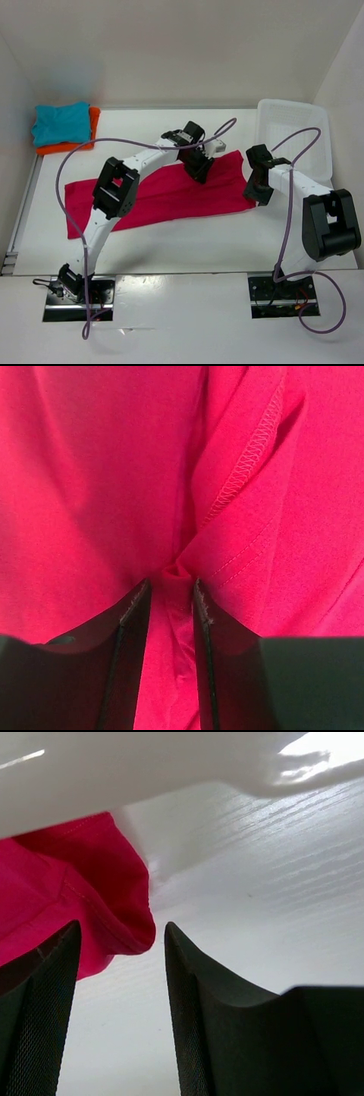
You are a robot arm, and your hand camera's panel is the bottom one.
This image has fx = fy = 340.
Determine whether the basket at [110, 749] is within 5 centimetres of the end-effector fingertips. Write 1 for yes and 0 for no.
0
